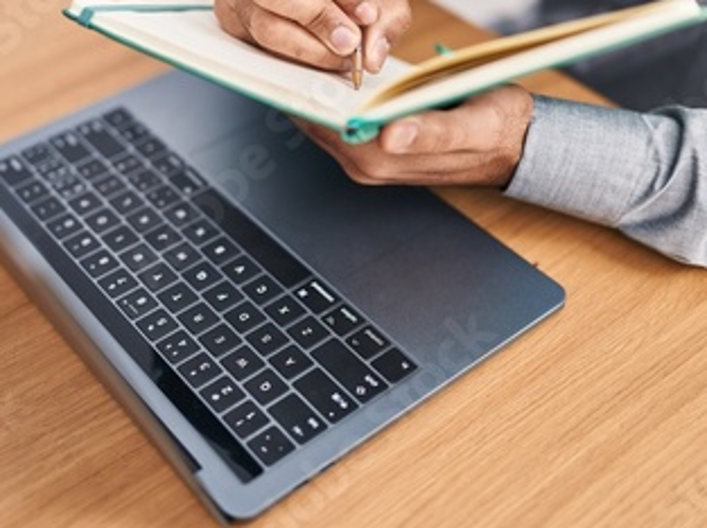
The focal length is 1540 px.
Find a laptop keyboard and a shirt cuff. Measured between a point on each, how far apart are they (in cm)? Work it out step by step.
Laptop keyboard: pixel (197, 289), depth: about 67.7 cm
Shirt cuff: pixel (581, 161), depth: about 70.2 cm
Difference across the image: about 18.3 cm
Depth difference = 70.2 - 67.7 = 2.5 cm
Straight-line distance = sqrt(difference across the image^2 + depth difference^2) = sqrt(18.3^2 + 2.5^2) = 18.5 cm
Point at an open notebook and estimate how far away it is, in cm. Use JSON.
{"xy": [382, 89], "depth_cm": 61.0}
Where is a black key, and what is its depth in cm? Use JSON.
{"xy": [251, 238], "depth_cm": 70.4}
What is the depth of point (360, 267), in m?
0.689
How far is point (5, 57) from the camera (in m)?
0.831
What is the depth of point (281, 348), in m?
0.650
